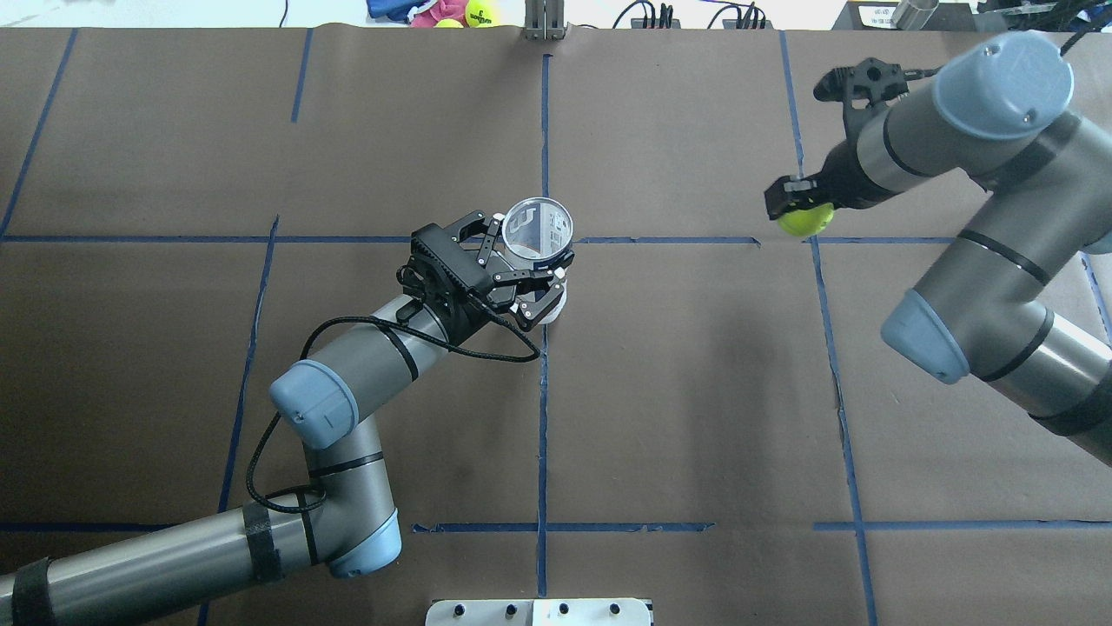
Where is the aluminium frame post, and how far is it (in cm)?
(544, 19), 99.1 cm
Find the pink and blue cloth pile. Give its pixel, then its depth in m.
(413, 13), 1.156 m
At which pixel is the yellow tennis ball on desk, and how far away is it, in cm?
(477, 13), 112.5 cm
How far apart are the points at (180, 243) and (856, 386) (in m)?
0.981
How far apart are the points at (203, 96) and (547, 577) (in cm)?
90.8
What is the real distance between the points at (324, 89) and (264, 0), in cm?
39.6
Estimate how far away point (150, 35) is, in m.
1.026
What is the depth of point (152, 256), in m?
0.884
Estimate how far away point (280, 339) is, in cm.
84.0
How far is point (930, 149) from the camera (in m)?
0.486
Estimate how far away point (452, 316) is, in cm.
56.2
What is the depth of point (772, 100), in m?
0.988
